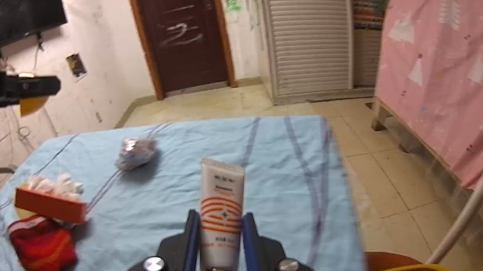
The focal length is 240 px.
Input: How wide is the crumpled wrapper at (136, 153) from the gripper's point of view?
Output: 3.7 centimetres
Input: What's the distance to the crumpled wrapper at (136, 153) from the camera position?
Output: 28.7 centimetres
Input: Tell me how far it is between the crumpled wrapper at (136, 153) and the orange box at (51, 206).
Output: 12.5 centimetres
